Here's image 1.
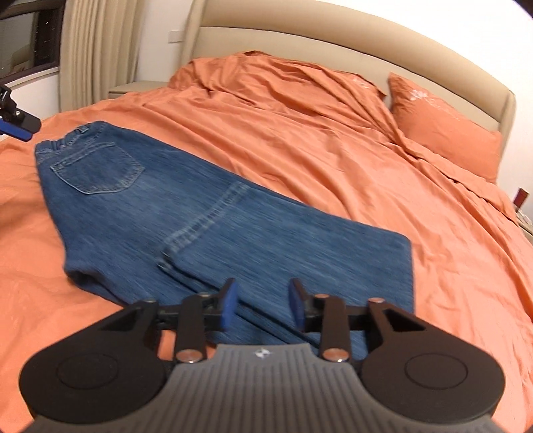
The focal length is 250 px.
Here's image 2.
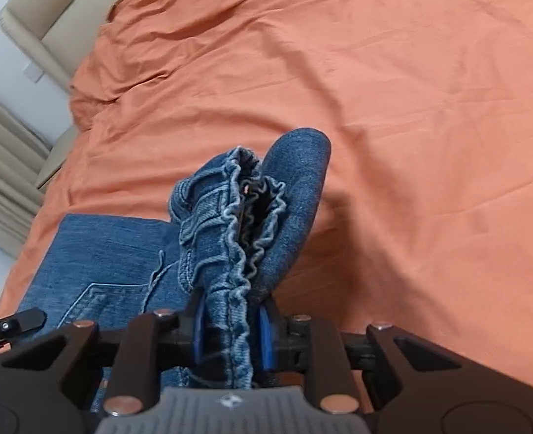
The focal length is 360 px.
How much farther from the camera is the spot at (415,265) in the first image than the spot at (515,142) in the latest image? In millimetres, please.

72 mm

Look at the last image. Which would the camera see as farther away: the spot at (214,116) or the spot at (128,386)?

The spot at (214,116)

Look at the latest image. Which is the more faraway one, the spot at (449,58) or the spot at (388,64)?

The spot at (388,64)

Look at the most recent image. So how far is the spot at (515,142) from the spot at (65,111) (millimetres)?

1837 mm

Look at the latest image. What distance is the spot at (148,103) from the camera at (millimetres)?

731 mm

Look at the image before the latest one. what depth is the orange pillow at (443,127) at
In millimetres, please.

785 mm

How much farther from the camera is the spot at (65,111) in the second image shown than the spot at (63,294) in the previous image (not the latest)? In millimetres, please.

1386 mm

